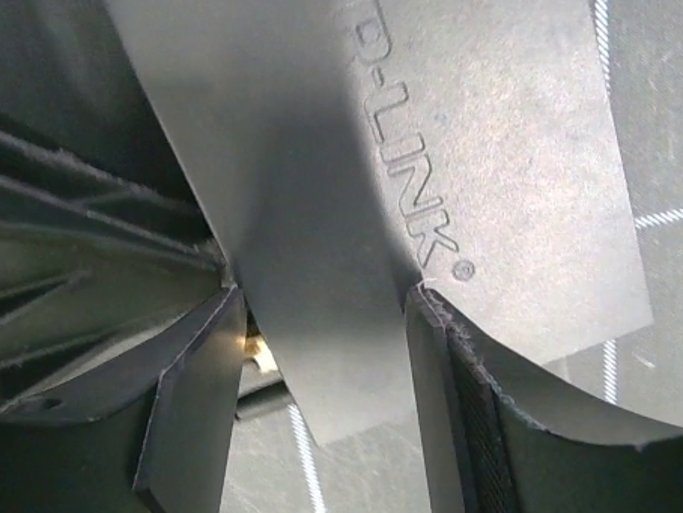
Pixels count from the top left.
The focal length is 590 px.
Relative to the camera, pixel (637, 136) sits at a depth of 16.7 centimeters.
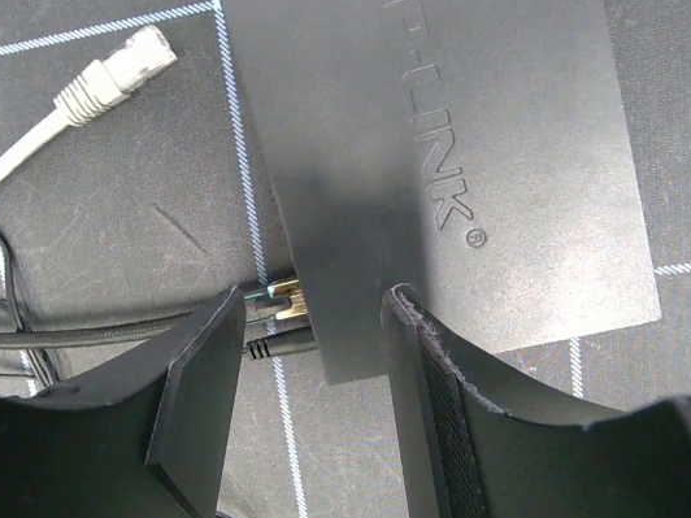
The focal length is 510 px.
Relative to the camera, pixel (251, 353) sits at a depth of 17.1 centimeters.
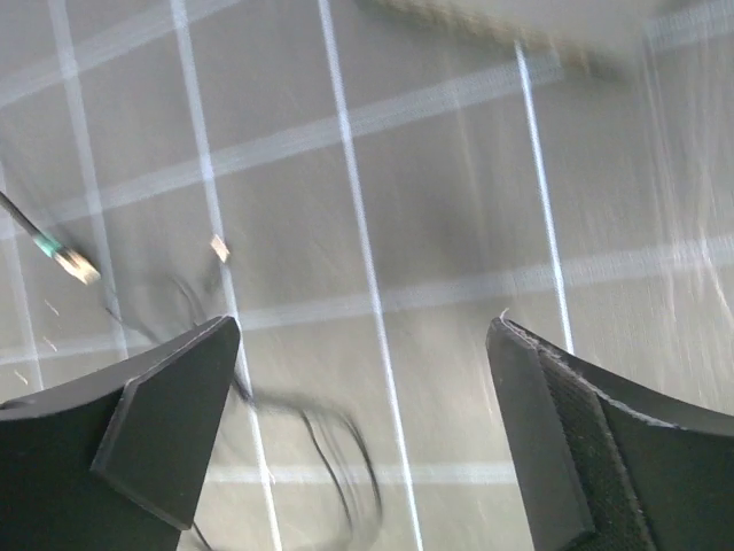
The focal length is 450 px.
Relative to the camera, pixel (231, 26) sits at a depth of 29.3 centimeters.
